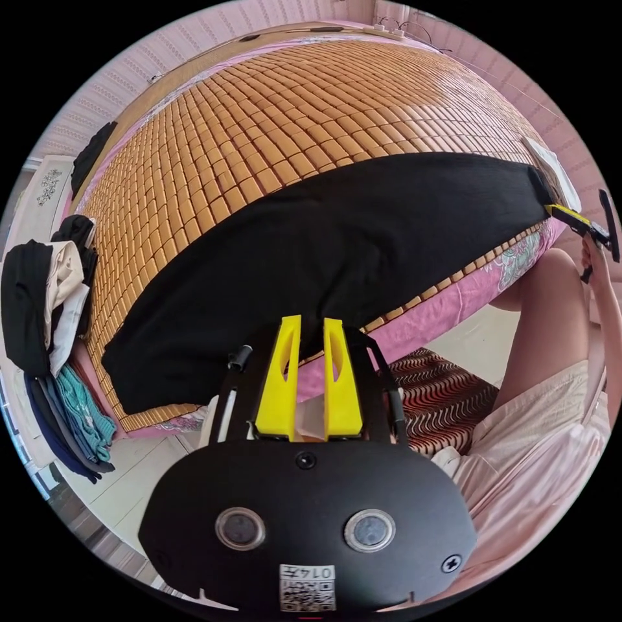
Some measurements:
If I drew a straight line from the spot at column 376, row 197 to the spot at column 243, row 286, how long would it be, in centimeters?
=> Roughly 19.0 cm in a straight line.
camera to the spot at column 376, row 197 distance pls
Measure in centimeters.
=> 18.3 cm, roughly.
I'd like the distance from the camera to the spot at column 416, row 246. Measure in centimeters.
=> The camera is 18.5 cm from the spot at column 416, row 246.
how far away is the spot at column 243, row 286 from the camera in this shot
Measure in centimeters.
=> Its depth is about 20.4 cm.
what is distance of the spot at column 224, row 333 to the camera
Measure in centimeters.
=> The camera is 20.9 cm from the spot at column 224, row 333.
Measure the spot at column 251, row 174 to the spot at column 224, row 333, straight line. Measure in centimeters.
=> It comes to 22.5 cm.
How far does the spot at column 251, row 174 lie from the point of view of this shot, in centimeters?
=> It's about 20.5 cm away.
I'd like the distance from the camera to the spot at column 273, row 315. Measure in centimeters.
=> It's 20.6 cm away.
